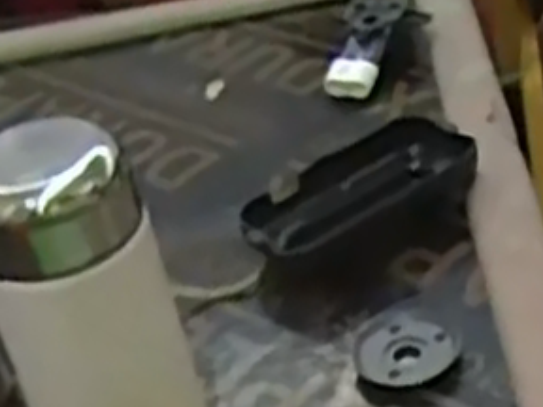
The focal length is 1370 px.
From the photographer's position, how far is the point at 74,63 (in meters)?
0.804

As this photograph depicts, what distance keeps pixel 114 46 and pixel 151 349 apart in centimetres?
40.1

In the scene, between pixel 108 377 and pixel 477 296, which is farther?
pixel 477 296

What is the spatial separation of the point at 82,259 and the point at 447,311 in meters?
0.181

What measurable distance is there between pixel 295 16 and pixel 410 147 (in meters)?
0.180

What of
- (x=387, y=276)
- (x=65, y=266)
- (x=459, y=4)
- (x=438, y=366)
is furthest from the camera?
(x=459, y=4)

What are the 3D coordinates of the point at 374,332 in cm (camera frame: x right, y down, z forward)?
(4.1, 5.2, 55.0)

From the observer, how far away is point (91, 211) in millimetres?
434

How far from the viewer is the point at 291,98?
0.741 metres

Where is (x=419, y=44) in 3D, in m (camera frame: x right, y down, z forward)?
(0.079, -0.086, 0.734)

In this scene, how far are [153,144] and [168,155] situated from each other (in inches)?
0.51

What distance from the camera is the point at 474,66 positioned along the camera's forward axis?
0.704 metres

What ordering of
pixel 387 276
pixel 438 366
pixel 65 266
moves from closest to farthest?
pixel 65 266 < pixel 438 366 < pixel 387 276

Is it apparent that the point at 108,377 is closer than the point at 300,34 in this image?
Yes

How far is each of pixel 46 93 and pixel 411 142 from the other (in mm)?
241

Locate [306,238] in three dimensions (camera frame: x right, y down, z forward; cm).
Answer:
(1.5, 1.5, 60.0)

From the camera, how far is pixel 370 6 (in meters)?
0.758

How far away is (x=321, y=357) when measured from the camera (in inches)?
21.93

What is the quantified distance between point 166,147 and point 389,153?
0.426ft

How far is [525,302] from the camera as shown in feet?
1.824

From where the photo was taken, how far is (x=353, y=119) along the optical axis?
0.701 metres

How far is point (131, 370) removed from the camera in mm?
452

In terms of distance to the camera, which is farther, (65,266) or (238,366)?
(238,366)
